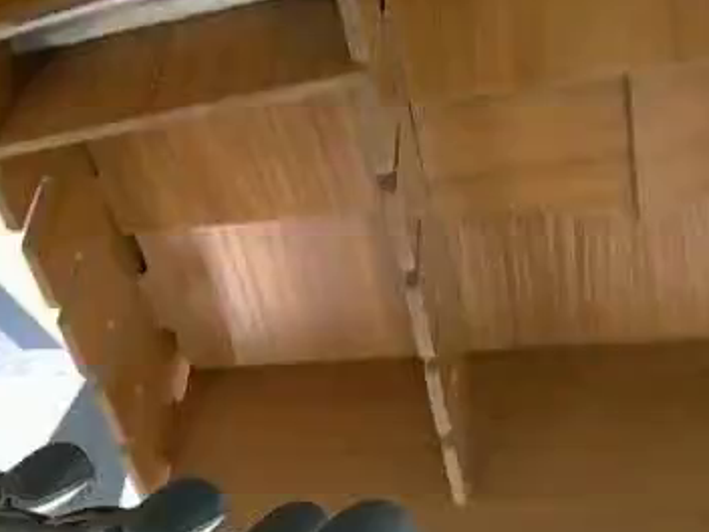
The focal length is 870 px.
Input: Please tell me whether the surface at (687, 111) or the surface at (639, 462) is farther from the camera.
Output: The surface at (639, 462).
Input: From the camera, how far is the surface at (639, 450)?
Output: Close to 25.2 cm.
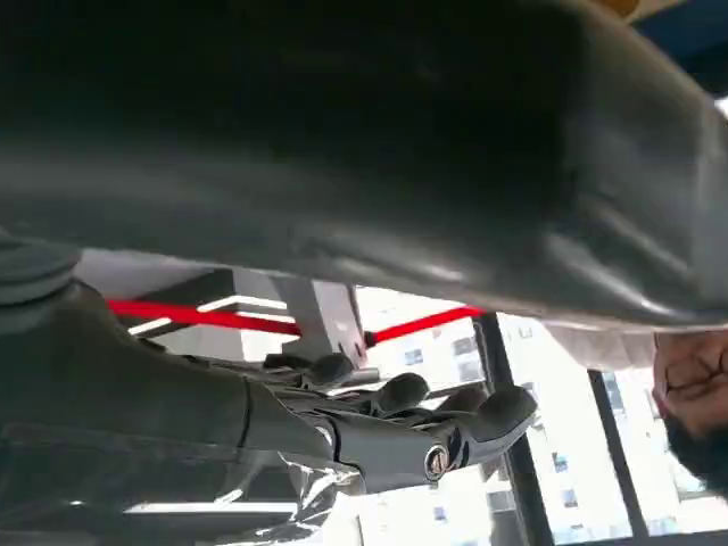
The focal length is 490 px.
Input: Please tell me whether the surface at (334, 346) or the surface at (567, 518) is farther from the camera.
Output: The surface at (567, 518).
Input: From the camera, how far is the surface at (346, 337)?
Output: Close to 152.7 cm.
